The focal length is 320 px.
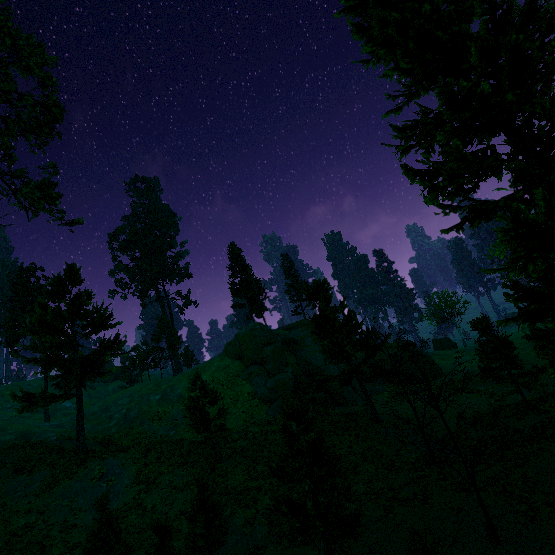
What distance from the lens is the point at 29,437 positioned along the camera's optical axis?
30760mm

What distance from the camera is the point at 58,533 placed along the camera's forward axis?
57.5 ft

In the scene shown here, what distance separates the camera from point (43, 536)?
1716 centimetres

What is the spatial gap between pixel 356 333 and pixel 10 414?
188ft

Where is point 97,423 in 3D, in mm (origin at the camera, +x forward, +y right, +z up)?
(35816, -19826, -15988)

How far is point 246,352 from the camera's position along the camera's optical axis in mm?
38177

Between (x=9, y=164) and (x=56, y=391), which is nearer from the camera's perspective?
(x=9, y=164)

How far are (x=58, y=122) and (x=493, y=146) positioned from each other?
4386 cm

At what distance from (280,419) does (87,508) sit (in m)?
14.5

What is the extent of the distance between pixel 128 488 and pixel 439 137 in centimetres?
2549

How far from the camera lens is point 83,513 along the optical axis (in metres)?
18.8

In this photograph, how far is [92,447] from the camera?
28.3 metres

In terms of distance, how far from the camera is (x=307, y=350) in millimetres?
38685

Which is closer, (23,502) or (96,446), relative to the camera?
(23,502)

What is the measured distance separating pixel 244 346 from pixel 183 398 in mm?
8732

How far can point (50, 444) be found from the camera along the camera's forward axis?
29032 mm

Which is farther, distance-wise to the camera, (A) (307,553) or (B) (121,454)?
(B) (121,454)

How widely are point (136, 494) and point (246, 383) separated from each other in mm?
17054

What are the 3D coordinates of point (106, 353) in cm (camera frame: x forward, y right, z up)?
(2899, -1540, -679)

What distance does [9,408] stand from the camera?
55.0 m

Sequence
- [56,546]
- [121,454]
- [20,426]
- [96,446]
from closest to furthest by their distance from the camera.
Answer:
[56,546] → [121,454] → [96,446] → [20,426]

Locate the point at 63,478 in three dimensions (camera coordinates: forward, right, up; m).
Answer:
(21.86, -14.34, -13.41)

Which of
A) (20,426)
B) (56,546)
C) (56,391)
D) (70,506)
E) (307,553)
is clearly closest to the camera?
(307,553)
